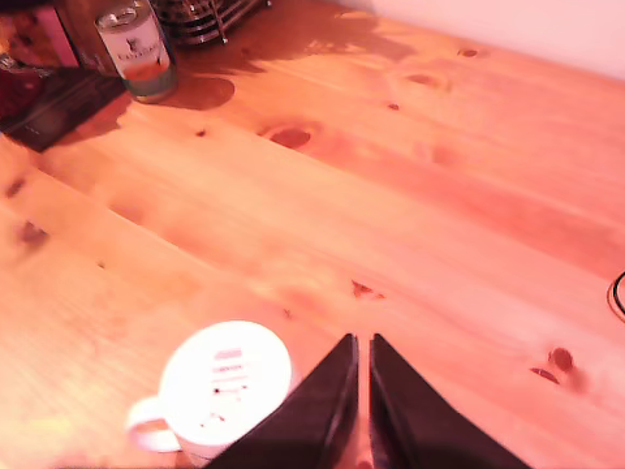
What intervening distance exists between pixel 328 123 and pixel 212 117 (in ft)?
0.40

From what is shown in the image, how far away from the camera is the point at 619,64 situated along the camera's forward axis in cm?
55.1

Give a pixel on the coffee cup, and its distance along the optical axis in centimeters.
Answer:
(225, 391), 32.4 centimeters

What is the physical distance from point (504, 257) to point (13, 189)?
0.46 m

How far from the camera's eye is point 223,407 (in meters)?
0.32

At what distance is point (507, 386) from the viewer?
1.255 ft

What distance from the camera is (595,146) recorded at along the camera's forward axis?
19.88 inches

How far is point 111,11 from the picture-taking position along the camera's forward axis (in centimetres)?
60.4

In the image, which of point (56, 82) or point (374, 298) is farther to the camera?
point (56, 82)

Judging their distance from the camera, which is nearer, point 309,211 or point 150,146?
point 309,211

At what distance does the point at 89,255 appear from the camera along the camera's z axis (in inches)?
20.28

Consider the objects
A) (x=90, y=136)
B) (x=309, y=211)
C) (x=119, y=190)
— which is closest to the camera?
(x=309, y=211)

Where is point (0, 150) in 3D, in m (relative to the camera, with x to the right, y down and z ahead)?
(-0.316, -0.086, 0.628)

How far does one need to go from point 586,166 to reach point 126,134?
1.443ft

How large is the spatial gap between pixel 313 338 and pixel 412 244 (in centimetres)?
11.1

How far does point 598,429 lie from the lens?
1.167ft

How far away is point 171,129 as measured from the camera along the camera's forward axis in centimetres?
60.9

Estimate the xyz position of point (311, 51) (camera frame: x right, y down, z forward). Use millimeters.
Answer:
(-1, -206, 663)
